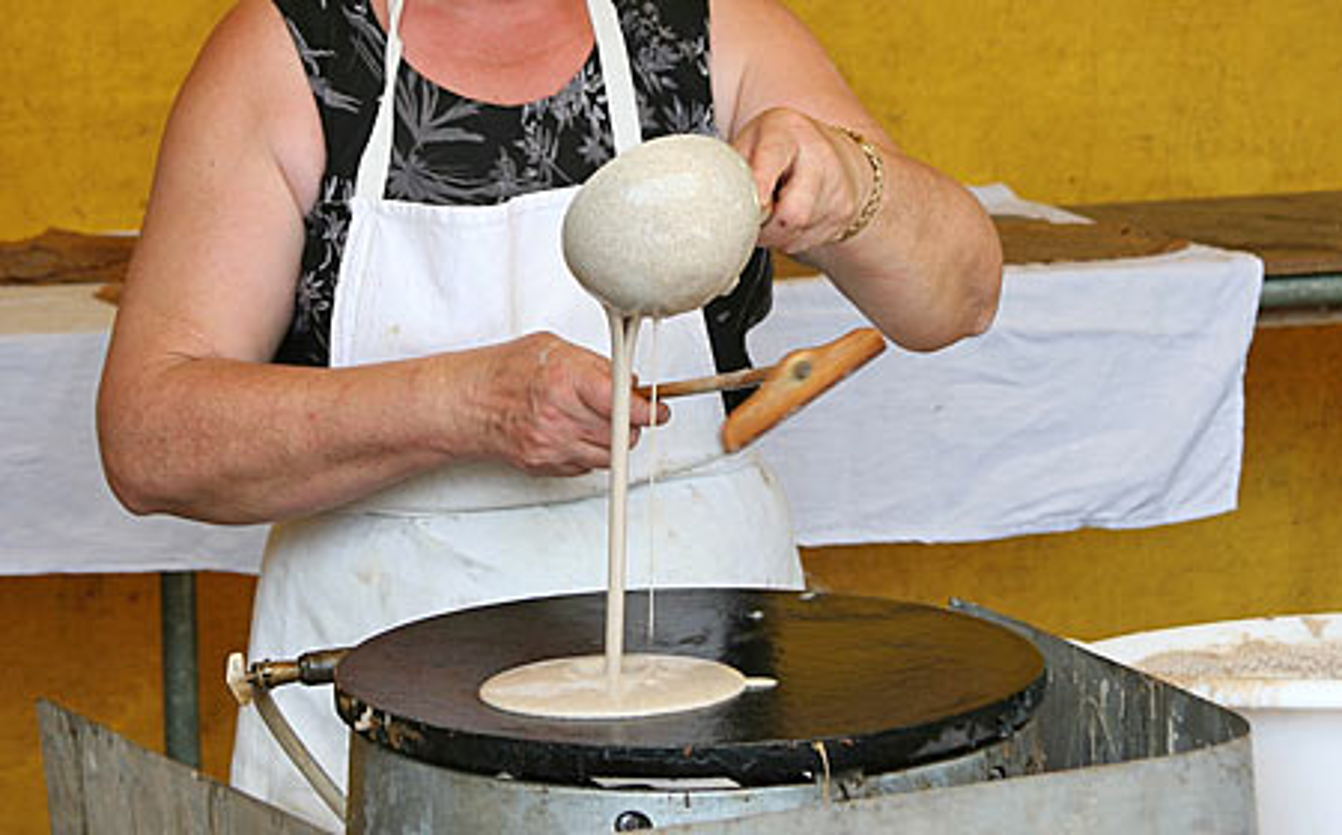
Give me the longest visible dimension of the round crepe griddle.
I'd guess 40 centimetres.

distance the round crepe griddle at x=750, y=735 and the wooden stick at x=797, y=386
About 35 centimetres, straight-line.

